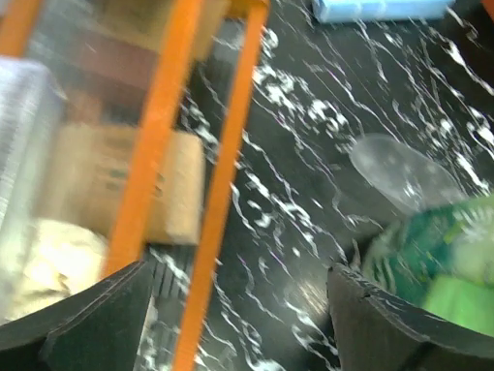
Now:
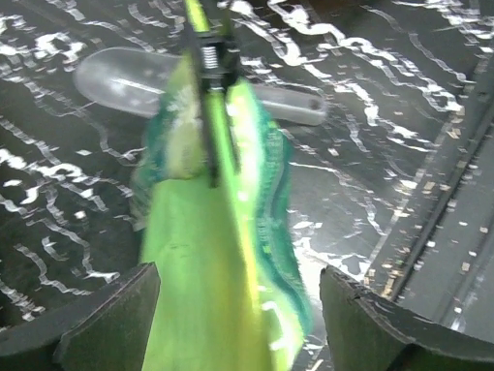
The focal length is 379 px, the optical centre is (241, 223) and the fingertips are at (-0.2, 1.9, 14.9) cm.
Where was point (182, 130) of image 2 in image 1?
[484, 245]
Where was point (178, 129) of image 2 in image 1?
[476, 241]
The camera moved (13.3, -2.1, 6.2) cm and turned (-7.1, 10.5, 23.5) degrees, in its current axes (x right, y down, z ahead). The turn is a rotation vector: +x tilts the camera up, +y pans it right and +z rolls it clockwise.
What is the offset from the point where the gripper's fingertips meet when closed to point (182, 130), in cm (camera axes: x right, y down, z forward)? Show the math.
Same point in image 1: (484, 245)
Lens distortion: small
Corrected for the turn = (484, 245) rotated by (7.1, -10.5, -23.5) degrees = (380, 121)
Disparity in x = 380 − 182 = 198 px
Pixels from centre = 380 − 241 = 139 px
Depth = (focal length × move right − pixels from centre × move ahead) ÷ disparity = (379 × 13.3 − 139 × 6.2) ÷ 198 = (5040.7 − 861.8) ÷ 198 = 4178.9 ÷ 198 = 21.1 cm
Right of the camera = (x − centre x) × depth ÷ focal length = (182 − 241) × 21.1 ÷ 379 = -3.3 cm
Down from the camera = (y − centre y) × depth ÷ focal length = (130 − 223) × 21.1 ÷ 379 = -5.2 cm
From the fingertips = (right, down, depth) − fingertips = (-3.3, -5.2, 21.1) − (-0.2, 1.9, 14.9) = (-3.1, -7.1, 6.2) cm
Between the fingers? no
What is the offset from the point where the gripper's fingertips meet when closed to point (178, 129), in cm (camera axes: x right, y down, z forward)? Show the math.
Same point in image 1: (476, 241)
Lens distortion: small
Corrected for the turn = (476, 241) rotated by (7.1, -10.5, -23.5) degrees = (373, 120)
Disparity in x = 373 − 178 = 195 px
Pixels from centre = 373 − 241 = 132 px
Depth = (focal length × move right − pixels from centre × move ahead) ÷ disparity = (379 × 13.3 − 132 × 6.2) ÷ 195 = (5040.7 − 818.4) ÷ 195 = 4222.3 ÷ 195 = 21.7 cm
Right of the camera = (x − centre x) × depth ÷ focal length = (178 − 241) × 21.7 ÷ 379 = -3.6 cm
Down from the camera = (y − centre y) × depth ÷ focal length = (129 − 223) × 21.7 ÷ 379 = -5.4 cm
From the fingertips = (right, down, depth) − fingertips = (-3.6, -5.4, 21.7) − (-0.2, 1.9, 14.9) = (-3.4, -7.3, 6.8) cm
Between the fingers? no
